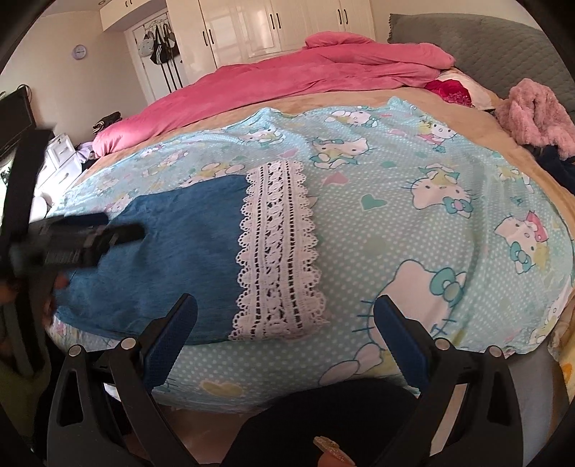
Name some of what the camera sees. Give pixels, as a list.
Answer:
- lace hem [277, 252]

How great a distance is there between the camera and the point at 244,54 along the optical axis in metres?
1.887

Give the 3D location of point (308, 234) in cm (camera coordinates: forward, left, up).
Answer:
(18.4, -2.0, 0.1)

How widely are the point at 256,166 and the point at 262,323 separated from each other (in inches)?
10.16

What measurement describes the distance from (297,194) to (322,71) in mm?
793

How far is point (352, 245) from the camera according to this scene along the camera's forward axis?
0.591ft

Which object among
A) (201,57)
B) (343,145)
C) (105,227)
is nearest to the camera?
(105,227)

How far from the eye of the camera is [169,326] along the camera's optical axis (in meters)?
0.076

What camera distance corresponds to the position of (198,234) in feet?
0.721

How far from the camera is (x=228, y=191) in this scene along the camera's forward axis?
25.7 cm

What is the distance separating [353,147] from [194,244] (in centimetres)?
26.8

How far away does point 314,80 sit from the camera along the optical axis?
0.693 m

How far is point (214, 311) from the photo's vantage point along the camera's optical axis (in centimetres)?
16.0

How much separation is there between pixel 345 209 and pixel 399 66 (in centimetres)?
98.6

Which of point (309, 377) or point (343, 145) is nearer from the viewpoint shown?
point (309, 377)

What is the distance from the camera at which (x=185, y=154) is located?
441 millimetres

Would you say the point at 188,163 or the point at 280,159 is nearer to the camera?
the point at 280,159

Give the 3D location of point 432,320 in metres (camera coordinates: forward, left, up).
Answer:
(0.129, -0.110, -0.063)
